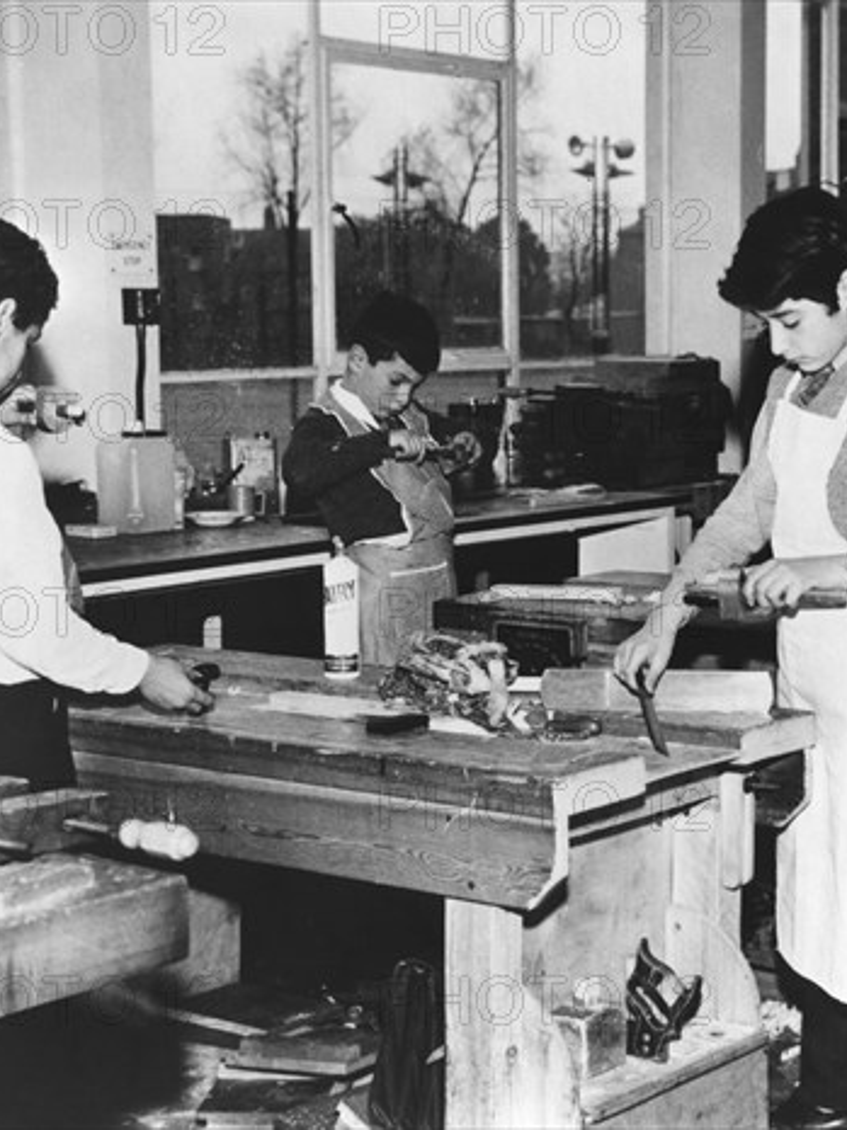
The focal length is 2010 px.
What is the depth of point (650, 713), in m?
3.678
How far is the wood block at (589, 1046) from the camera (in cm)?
367.4
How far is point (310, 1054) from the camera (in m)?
4.359
